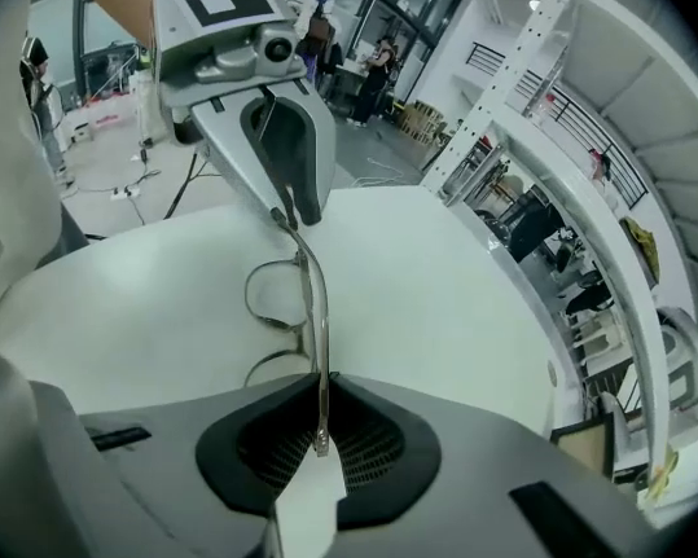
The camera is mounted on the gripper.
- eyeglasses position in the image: 315,320
